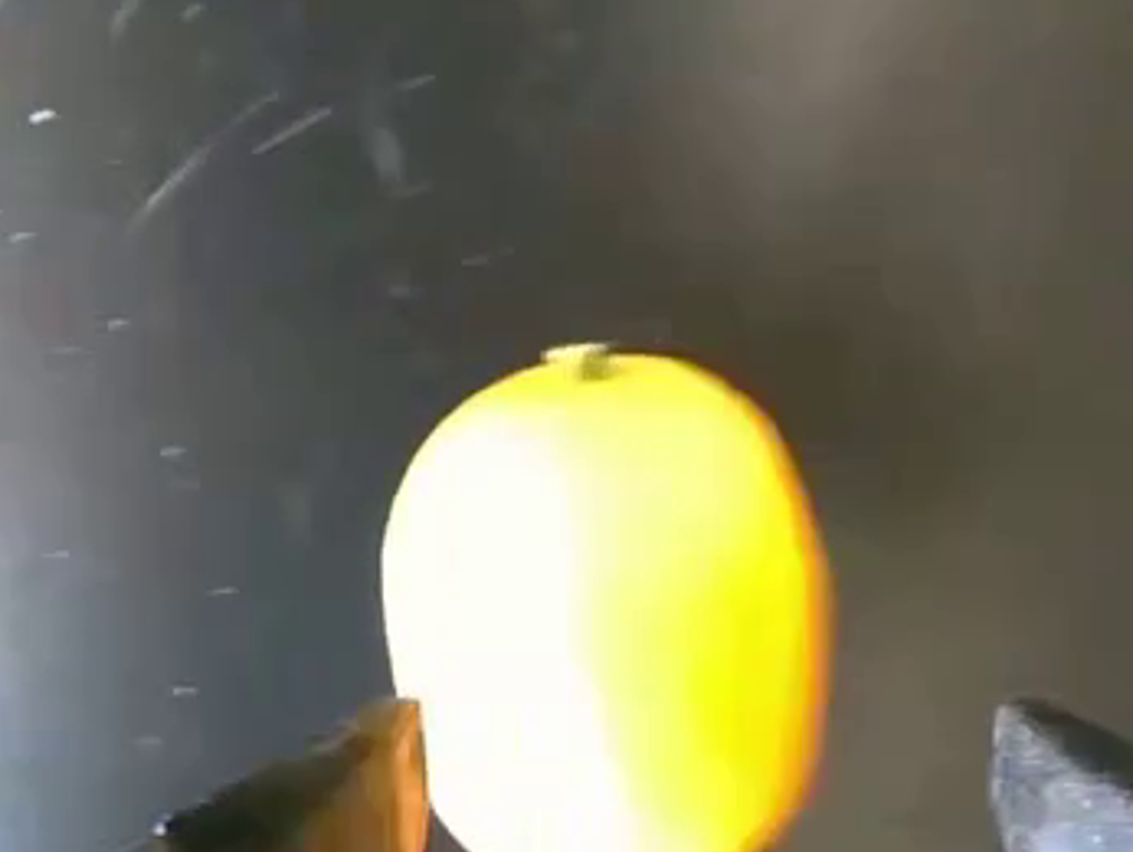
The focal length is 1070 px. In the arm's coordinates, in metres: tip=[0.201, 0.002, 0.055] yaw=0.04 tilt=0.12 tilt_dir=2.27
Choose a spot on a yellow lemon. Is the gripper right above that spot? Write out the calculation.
Yellow lemon: pixel (600, 561)
Going straight down, the gripper lands at: (723, 721)
Error right in the picture ≈ -0.013 m
Error up in the picture ≈ 0.019 m
Picture right, in the arm's axes = (cos(yaw), sin(yaw)) = (cos(0.04), sin(0.04)) = (0.999, 0.040)
Picture up, in the arm's axes = (-sin(yaw), cos(yaw)) = (-0.040, 0.999)
Move = error right × picture right + error up × picture up = -0.013 × (0.999, 0.040) + 0.019 × (-0.040, 0.999) = (-0.014, 0.018) m
Target = tip + move = (0.201, 0.002) + (-0.014, 0.018) = (0.187, 0.020) m
Length of the move = √((-0.014)² + 0.018²) = 0.023 m
Lined up (within 0.02 m)? 0.023 ≥ 0.02, so no
